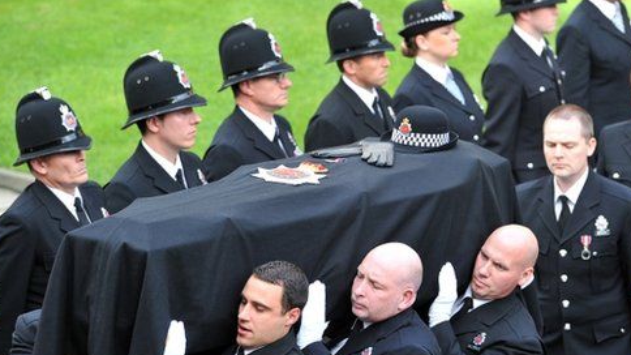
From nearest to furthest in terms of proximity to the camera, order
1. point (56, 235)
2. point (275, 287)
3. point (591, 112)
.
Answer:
point (275, 287)
point (56, 235)
point (591, 112)

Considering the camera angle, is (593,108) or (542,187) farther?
(593,108)

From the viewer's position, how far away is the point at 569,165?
15.0 meters

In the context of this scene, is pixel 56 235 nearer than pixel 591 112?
Yes

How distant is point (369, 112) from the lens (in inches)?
727

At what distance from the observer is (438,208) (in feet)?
41.2

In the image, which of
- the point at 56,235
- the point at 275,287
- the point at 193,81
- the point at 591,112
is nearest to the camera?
the point at 275,287

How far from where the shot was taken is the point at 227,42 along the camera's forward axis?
17195 mm

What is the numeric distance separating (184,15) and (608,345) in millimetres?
19288

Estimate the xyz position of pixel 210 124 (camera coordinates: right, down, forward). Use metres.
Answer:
(-0.99, -0.50, 28.40)

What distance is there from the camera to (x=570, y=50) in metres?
21.0

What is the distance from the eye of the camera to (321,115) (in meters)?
18.4

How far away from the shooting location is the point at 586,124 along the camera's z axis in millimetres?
14993

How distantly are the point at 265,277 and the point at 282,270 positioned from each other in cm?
9

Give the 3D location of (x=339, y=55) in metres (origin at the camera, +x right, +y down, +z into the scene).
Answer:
(0.15, -0.75, 18.55)

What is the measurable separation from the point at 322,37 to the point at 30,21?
3358 mm

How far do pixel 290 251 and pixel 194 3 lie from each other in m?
22.7

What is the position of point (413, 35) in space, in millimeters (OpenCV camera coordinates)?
(640, -920, 19657)

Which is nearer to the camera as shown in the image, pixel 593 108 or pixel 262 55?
pixel 262 55

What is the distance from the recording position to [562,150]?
1498cm

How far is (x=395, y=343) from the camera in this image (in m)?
12.2

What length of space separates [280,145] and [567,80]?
13.0ft

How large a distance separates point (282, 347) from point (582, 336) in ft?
11.8
